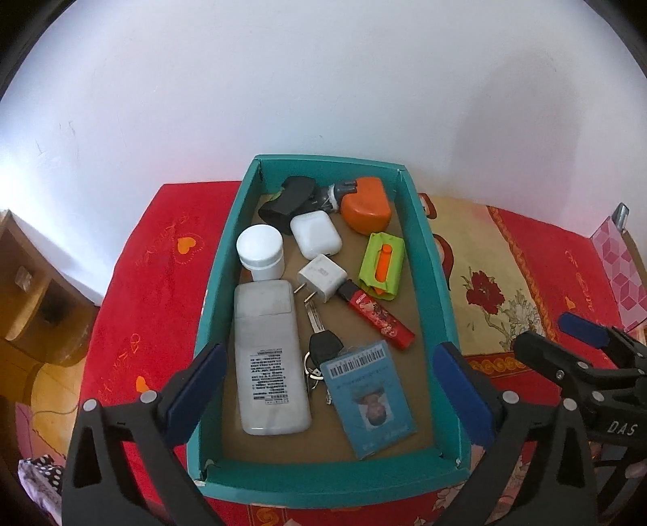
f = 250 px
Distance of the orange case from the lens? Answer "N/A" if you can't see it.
252mm
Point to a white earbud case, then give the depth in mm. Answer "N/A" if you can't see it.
(316, 235), 248mm
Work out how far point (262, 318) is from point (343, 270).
84mm
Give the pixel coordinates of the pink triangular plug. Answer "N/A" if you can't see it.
N/A
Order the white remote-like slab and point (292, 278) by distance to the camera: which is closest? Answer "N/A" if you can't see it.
the white remote-like slab
